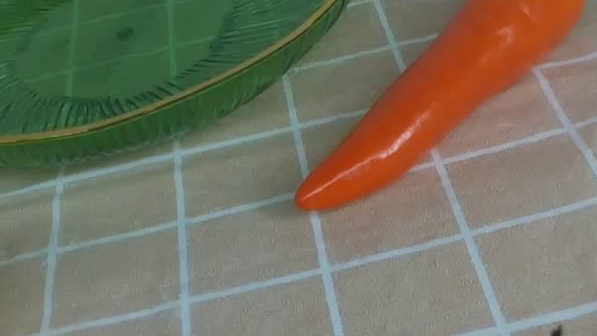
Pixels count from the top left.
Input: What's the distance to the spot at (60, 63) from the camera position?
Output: 43.4 cm.
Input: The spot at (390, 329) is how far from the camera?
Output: 27.9 cm.
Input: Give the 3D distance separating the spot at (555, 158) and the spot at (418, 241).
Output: 5.9 cm.
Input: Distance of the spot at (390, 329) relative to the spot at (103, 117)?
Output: 17.5 cm.
